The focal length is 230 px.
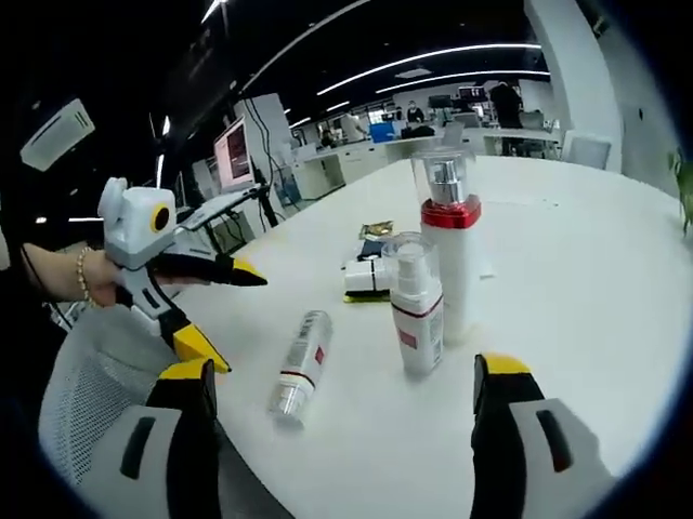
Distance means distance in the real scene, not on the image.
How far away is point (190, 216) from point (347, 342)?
0.827 meters

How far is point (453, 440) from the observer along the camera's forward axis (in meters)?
0.113

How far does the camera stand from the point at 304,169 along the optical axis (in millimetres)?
3471

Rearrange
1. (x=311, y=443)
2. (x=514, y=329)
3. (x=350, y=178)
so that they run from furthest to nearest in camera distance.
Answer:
1. (x=350, y=178)
2. (x=514, y=329)
3. (x=311, y=443)

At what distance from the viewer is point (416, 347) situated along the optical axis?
148 mm

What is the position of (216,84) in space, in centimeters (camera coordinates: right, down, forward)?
(-36.4, -50.1, 43.1)

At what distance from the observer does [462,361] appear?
0.169 metres

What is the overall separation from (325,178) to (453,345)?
3.892 metres

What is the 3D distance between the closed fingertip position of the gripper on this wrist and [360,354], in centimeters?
9.5

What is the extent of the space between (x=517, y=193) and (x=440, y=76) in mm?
5891

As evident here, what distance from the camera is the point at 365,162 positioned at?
8.952 ft

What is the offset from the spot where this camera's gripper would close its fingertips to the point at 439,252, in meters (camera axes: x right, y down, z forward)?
(0.054, -0.061, 0.019)

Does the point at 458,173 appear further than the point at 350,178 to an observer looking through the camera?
No

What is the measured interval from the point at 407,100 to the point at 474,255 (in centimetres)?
617.7

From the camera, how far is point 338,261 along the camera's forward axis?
38.5 centimetres

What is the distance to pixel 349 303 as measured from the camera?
11.30 inches

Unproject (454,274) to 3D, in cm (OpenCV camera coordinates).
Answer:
(7.7, 1.0, 14.6)

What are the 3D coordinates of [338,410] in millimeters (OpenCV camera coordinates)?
(-5, 129, 166)

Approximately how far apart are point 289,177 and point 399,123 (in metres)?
2.071

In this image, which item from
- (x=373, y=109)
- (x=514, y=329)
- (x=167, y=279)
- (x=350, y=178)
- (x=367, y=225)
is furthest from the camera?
(x=373, y=109)

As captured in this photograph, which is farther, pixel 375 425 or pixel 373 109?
pixel 373 109

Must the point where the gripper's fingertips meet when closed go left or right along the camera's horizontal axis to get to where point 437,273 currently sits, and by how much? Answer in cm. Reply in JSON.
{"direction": "right", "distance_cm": 4.6}

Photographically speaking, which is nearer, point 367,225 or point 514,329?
point 514,329

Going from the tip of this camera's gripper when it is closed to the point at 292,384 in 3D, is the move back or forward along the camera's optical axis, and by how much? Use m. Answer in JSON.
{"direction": "forward", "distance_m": 0.043}

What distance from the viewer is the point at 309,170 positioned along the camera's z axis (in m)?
3.528

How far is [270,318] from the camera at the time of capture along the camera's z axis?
0.304 m

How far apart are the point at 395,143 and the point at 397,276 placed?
283.2cm
